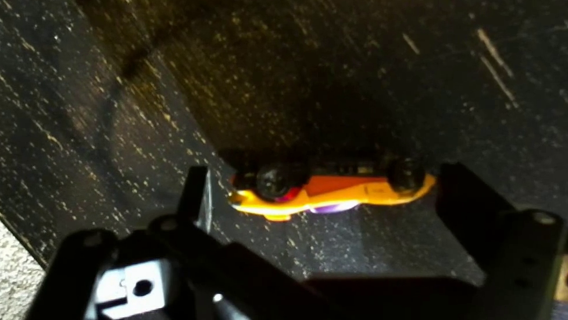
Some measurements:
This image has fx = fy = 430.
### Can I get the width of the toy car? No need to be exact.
roughly 2 cm

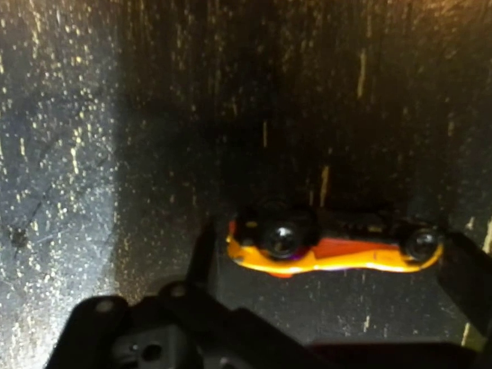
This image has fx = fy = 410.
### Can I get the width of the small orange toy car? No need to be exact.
roughly 2 cm

